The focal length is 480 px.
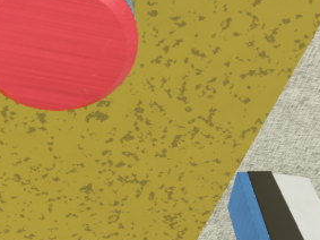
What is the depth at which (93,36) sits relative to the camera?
5.58 inches

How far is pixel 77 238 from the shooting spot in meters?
0.424

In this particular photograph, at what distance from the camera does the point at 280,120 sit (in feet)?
5.017

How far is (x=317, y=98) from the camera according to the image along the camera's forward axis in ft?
4.883

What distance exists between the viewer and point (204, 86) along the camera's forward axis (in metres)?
0.332

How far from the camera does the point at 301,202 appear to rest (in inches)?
63.32

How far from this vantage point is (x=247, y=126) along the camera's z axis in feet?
1.189

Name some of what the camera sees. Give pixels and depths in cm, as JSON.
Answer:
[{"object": "can", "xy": [56, 5], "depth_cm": 13.3}]
